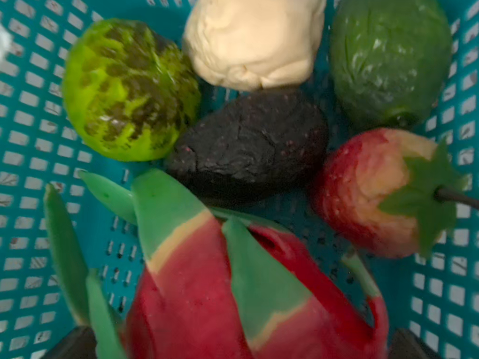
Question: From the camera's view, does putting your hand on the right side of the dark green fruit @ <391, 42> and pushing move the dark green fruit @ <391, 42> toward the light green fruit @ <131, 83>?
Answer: yes

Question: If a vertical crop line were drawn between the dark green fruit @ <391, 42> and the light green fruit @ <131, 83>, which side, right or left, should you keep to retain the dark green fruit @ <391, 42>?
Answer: right

